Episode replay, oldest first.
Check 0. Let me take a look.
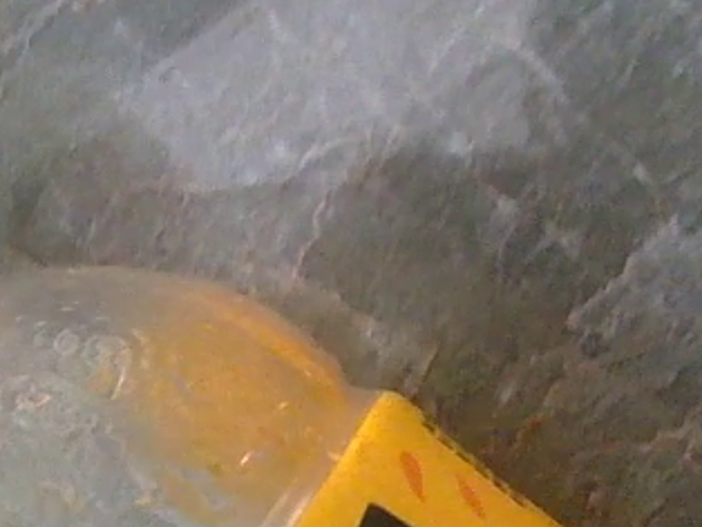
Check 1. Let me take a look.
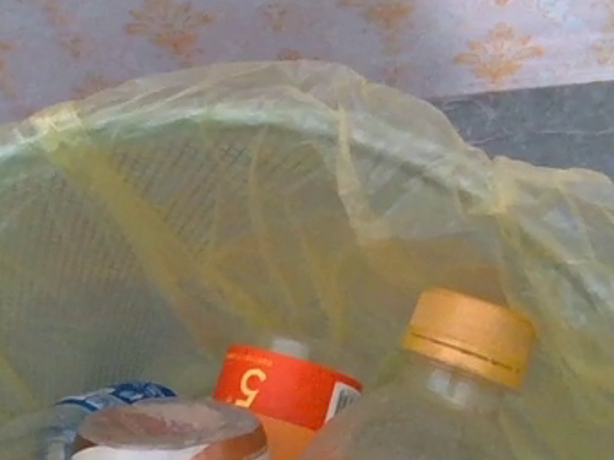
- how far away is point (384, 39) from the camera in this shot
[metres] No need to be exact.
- I'd estimate 0.48 metres.
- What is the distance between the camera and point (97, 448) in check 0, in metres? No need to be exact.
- Roughly 0.09 metres from the viewpoint.
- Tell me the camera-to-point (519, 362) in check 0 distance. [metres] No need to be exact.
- Roughly 0.13 metres.
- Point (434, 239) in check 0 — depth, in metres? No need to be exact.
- Roughly 0.13 metres.
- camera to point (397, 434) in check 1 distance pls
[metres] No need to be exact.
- 0.16 metres from the camera.
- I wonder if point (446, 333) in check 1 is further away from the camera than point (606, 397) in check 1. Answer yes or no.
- Yes.
